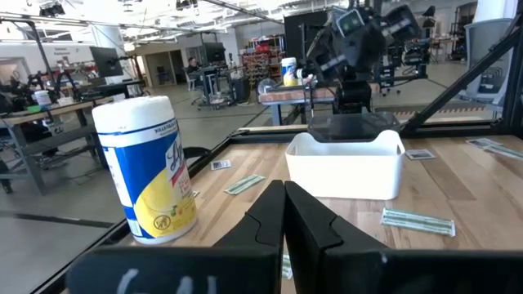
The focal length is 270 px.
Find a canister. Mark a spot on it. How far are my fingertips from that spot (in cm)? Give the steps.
Where the fingertips would meet: pixel (288, 195), depth ≈ 11.0 cm
Canister: pixel (149, 169), depth ≈ 35.7 cm
Ahead = object depth − fingertip depth = 35.7 − 11.0 = 24.7 cm
Right of the fingertips ≈ -16.5 cm
Down from the fingertips ≈ 0.8 cm
Total distance = √(ahead² + right² + down²) = √(24.7² + (-16.5)² + 0.8²) = 29.7 cm
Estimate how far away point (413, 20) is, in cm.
46.3
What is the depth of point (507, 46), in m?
0.55
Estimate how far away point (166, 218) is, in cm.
38.4
